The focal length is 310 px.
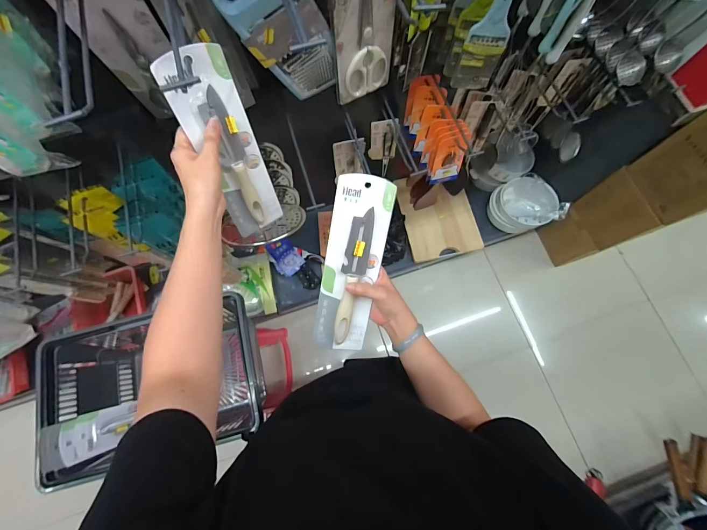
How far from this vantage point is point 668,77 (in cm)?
88.3

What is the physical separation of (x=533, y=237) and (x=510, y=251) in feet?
0.671

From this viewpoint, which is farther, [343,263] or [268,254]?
[268,254]

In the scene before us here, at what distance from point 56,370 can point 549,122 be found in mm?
1633

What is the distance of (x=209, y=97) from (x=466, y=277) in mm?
1654

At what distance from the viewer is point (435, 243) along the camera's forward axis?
143.7 cm

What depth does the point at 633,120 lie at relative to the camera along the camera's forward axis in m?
0.957

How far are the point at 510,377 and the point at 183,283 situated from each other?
1.856 m

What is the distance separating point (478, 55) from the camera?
1.891 feet

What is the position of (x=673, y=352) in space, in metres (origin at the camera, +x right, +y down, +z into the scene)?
(2.027, 0.553, 1.959)

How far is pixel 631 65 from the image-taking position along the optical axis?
2.300 feet

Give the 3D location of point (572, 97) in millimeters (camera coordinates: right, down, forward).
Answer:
(672, -514, 949)

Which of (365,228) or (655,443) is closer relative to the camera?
(365,228)

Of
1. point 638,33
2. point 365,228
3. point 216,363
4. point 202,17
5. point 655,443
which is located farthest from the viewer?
point 655,443

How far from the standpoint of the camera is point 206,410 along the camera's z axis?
343mm

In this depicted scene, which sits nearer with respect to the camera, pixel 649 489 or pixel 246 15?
pixel 246 15

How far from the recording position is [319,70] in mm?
617

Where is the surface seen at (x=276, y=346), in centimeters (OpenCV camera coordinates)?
(-36.7, 39.0, 148.2)

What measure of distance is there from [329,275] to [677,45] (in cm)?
102.9

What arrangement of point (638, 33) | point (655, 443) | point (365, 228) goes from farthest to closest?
point (655, 443) > point (638, 33) > point (365, 228)

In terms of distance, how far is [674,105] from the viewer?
0.865m

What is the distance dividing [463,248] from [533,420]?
3.362ft

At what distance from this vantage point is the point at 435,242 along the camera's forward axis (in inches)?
56.68
